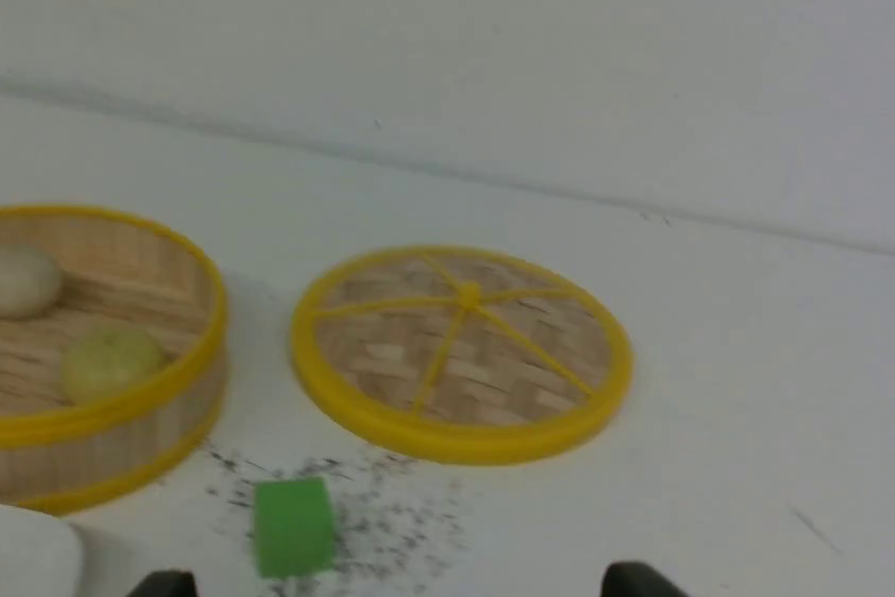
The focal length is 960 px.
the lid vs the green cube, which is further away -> the lid
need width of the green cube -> 3.9 cm
